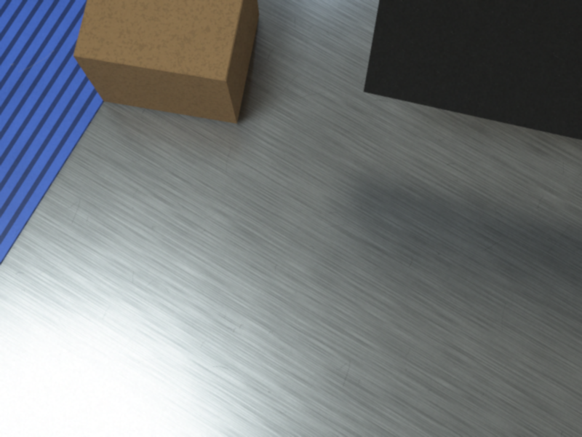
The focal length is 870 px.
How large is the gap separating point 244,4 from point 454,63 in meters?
0.18

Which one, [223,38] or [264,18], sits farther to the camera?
[264,18]

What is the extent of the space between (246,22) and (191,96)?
0.07 metres

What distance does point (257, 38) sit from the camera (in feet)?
2.19

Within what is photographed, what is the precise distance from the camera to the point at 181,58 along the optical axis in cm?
57.0

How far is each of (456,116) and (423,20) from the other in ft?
0.76

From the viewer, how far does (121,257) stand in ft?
2.08

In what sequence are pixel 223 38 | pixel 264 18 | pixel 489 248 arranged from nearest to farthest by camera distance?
pixel 223 38
pixel 489 248
pixel 264 18

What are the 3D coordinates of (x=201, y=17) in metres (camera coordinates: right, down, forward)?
(-0.059, -0.134, 0.576)

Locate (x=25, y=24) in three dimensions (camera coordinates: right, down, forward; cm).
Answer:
(-20.6, -15.1, 67.3)

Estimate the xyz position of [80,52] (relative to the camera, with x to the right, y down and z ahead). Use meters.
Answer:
(-0.139, -0.110, 0.573)

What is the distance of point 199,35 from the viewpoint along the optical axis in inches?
22.58

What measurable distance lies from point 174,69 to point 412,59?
170 mm

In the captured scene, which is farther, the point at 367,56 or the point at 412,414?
the point at 367,56

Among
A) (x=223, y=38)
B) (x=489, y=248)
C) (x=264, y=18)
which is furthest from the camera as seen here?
(x=264, y=18)

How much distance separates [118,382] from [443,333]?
0.23 metres

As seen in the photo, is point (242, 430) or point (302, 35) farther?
point (302, 35)

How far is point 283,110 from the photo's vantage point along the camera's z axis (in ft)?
2.15

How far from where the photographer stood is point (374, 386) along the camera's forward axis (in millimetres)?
611

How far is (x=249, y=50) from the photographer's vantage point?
2.143ft

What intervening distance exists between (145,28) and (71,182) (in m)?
0.14

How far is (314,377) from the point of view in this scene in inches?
24.15

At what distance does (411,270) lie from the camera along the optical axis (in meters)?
0.63
